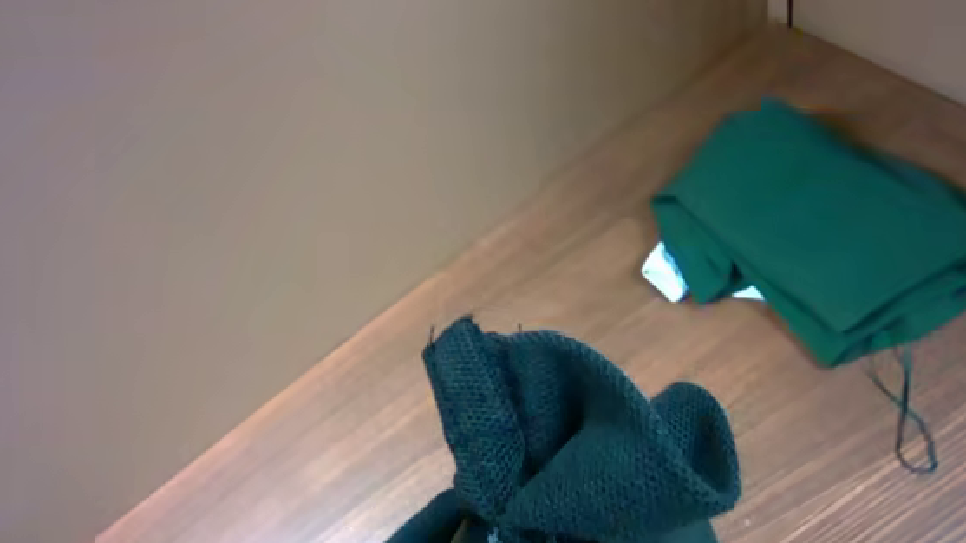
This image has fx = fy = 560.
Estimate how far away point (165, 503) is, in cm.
77.8
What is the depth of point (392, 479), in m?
0.642
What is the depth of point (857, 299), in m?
0.486
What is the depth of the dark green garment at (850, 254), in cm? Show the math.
Physical size ≈ 28.3 cm
Opposite edges: (680, 175), (964, 308)
Size in pixels = sqrt((964 - 680)^2 + (308 - 175)^2) = 314 px
Distance from the camera = focal length * physical size / size in pixels = 560 * 28.3 / 314 = 50.5 cm
